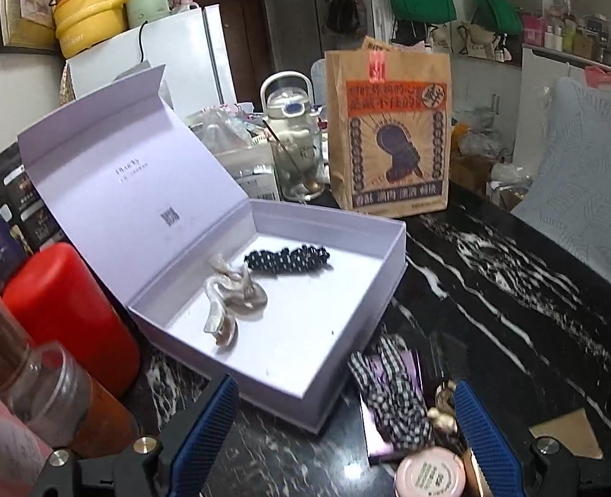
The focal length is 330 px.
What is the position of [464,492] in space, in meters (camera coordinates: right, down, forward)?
(0.110, 0.171, 0.164)

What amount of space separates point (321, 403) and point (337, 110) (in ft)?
1.069

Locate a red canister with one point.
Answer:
[71, 312]

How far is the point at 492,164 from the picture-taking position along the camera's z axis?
1.640 metres

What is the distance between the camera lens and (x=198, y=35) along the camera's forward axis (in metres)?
0.846

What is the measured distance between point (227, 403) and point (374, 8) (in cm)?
216.2

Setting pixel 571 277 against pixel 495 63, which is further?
pixel 495 63

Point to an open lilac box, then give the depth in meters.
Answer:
(345, 334), 0.244 meters

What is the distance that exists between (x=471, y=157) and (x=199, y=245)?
1892 millimetres

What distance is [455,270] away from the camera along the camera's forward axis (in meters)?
0.350

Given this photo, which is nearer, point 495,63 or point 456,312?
point 456,312

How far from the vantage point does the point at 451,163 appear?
1.883 m

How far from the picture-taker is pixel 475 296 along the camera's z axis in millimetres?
314

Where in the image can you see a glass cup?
(298, 162)

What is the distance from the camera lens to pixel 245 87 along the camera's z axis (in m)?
3.560

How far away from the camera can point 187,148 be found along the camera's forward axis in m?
0.415

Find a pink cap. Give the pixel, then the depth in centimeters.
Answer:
(429, 479), 16.4 centimeters

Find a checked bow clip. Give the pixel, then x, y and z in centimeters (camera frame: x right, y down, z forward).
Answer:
(395, 397), at (6.1, 10.3, 20.4)

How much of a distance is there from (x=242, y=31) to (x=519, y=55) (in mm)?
2861

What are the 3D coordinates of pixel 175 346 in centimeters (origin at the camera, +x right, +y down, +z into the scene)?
(-12.4, 8.8, 28.2)

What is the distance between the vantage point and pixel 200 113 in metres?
0.856

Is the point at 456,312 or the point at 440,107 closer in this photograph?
the point at 456,312

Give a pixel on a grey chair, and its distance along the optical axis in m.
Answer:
(606, 184), 0.570 m
